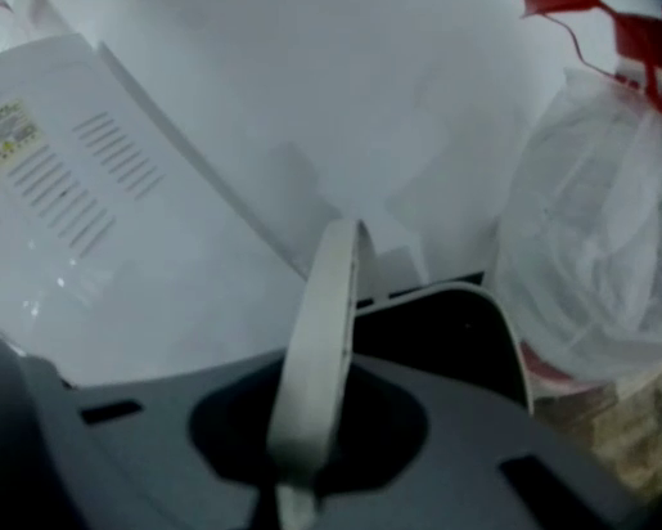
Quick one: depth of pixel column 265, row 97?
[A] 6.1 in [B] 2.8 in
A
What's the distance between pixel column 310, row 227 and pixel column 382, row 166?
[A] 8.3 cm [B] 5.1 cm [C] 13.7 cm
C
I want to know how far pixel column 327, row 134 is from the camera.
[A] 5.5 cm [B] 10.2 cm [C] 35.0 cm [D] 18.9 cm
D
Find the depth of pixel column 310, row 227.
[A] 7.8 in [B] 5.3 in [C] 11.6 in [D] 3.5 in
C
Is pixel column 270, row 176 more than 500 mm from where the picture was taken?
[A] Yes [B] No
B
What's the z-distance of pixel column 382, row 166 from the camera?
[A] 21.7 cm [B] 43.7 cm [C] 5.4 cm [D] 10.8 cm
A
